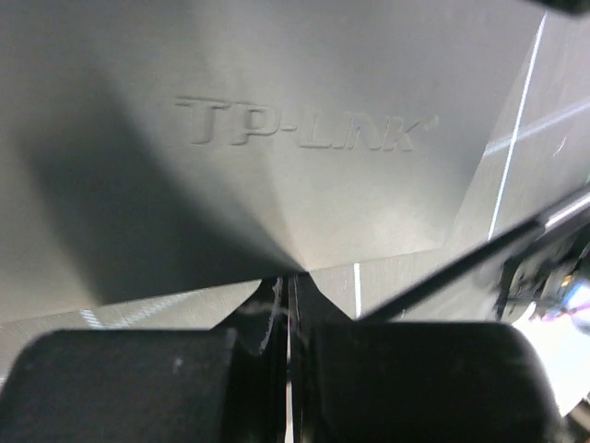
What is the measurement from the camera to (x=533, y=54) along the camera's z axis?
0.541 feet

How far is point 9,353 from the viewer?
0.372 feet

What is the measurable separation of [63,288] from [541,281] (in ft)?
1.07

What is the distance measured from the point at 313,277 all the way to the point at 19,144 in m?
0.12

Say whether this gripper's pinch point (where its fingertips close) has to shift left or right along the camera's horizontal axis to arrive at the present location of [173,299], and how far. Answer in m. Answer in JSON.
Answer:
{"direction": "left", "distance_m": 0.042}

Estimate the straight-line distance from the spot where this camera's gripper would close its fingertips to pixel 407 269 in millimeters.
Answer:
85

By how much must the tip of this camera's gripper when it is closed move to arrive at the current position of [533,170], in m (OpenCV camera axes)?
(0.147, -0.050, 0.068)

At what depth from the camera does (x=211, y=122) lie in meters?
0.09

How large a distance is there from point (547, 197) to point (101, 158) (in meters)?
0.27

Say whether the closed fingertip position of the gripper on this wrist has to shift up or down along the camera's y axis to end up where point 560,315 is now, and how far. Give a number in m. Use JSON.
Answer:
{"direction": "down", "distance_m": 0.076}

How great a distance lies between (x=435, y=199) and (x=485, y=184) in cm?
7.0

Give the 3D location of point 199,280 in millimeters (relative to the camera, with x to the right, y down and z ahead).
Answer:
(-30, 18, 113)

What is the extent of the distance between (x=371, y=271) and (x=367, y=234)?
55 mm

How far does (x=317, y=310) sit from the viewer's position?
0.09 meters

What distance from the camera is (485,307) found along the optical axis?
28.1 centimetres

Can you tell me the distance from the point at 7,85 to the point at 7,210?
1.13 inches

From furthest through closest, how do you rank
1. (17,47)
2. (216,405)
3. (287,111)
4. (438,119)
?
(438,119) → (287,111) → (17,47) → (216,405)

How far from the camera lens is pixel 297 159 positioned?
0.355 ft

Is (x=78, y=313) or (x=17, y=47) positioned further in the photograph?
(x=78, y=313)

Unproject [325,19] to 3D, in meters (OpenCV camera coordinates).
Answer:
(0.008, -0.053, 0.094)

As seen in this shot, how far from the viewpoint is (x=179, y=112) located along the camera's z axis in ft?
0.29

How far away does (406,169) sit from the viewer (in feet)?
0.43

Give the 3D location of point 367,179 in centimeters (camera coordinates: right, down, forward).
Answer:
(2.5, -1.5, 12.5)

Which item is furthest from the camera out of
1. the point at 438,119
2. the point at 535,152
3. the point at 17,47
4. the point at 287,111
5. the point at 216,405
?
the point at 535,152

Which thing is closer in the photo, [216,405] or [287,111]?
[216,405]

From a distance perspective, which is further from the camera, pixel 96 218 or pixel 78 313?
pixel 78 313

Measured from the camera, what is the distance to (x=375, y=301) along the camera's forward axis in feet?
0.67
